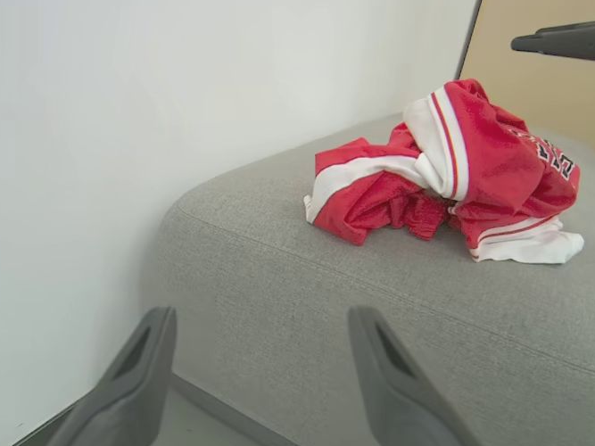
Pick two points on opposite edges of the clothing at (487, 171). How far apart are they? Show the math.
Real size ≈ 23.5 cm
Edge pixels: (325, 151), (578, 183)
Size in pixels = √((578 - 325)² + (183 - 151)²) = 255 px
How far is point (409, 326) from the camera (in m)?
0.39
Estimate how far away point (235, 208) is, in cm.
48.9
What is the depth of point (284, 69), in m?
0.69
